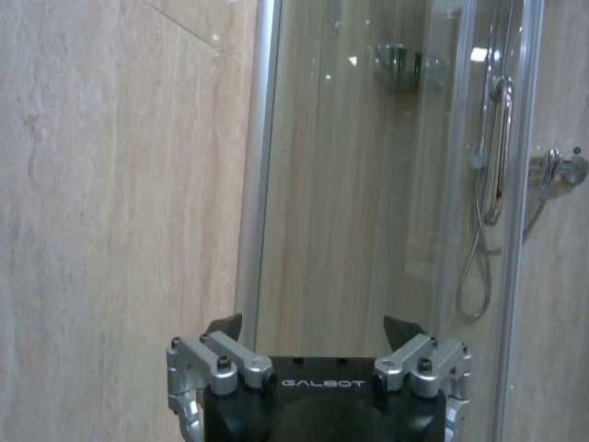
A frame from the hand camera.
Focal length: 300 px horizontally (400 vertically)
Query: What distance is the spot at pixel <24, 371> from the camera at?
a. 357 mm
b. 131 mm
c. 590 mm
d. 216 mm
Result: a. 357 mm
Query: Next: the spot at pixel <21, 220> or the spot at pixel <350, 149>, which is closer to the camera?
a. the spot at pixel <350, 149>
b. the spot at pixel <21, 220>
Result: b. the spot at pixel <21, 220>
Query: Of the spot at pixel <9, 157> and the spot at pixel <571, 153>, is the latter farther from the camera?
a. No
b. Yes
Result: b. Yes
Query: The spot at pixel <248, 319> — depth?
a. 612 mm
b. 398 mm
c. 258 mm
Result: a. 612 mm
